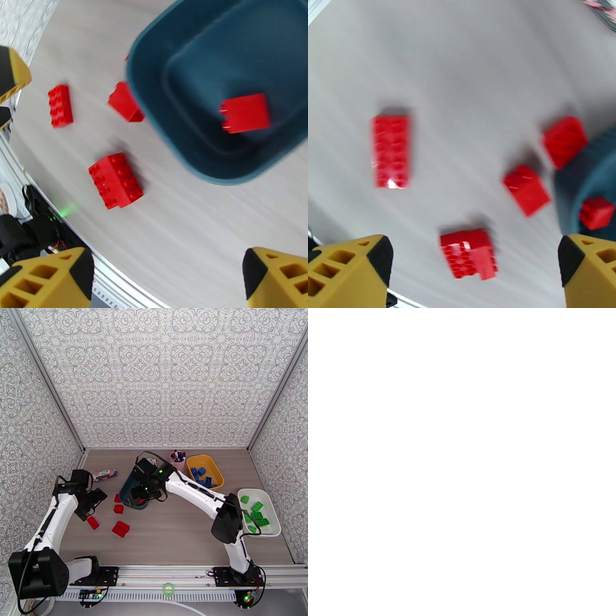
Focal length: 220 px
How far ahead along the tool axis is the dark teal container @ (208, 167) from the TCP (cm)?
~11cm
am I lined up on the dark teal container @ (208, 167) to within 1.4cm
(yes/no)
no
